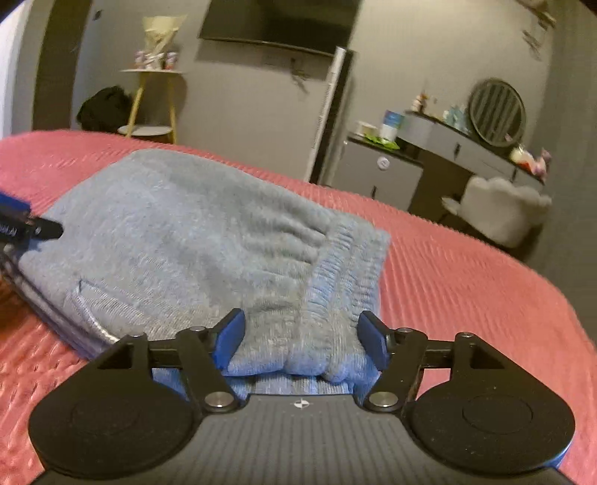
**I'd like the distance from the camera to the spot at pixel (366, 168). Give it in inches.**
51.9 in

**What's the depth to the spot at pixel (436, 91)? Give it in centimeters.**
137.1 cm

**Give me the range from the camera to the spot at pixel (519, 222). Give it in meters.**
1.036 m

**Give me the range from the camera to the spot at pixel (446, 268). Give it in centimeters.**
35.4 cm

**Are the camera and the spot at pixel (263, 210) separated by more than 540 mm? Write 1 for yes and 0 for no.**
0

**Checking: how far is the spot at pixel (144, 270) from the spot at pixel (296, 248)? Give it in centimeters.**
10.2 cm

